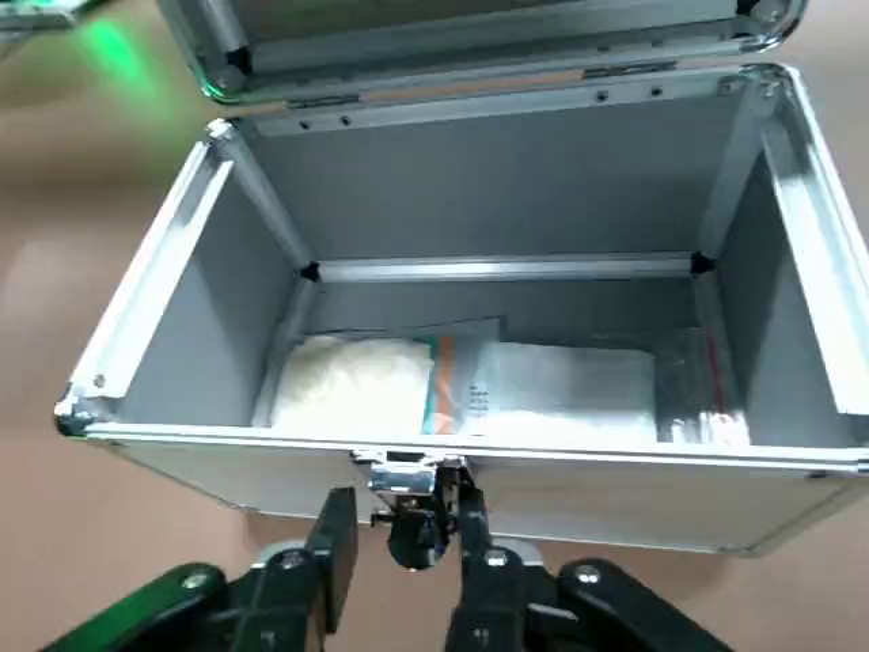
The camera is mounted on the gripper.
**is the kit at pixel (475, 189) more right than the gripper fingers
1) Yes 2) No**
1

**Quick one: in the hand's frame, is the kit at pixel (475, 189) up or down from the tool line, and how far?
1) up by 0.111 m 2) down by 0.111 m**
1

